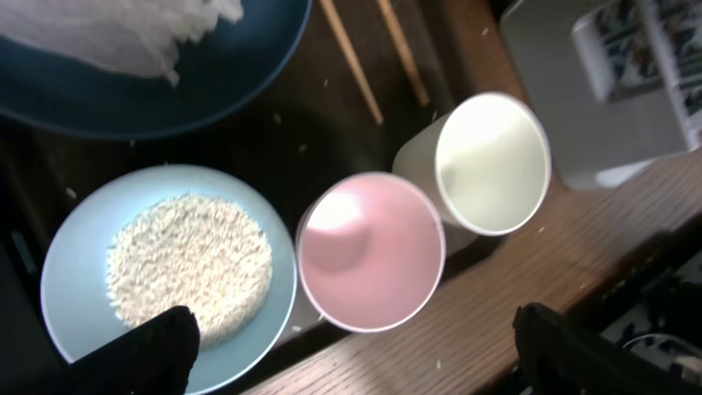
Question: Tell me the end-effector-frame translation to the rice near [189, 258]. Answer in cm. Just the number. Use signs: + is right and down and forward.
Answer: -9.8, 5.4, 10.4

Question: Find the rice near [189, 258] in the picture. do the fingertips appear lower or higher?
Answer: lower

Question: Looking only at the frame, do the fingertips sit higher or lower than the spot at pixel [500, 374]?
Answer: higher

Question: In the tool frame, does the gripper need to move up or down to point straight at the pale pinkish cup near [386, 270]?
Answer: down

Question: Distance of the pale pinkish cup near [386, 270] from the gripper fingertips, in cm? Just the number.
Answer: 11.0

